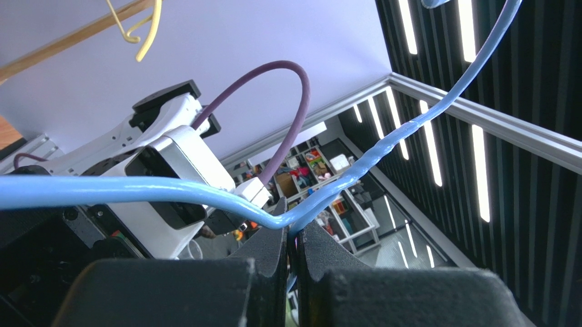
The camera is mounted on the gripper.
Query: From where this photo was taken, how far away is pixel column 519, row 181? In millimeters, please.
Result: 2350 millimeters
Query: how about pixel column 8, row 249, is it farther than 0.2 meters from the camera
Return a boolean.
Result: false
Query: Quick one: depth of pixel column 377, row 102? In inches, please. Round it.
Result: 173 inches
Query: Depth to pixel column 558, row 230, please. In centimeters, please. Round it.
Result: 221 centimeters
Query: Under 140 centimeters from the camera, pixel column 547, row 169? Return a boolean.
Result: false
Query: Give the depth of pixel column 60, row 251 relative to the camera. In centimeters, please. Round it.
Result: 14 centimeters
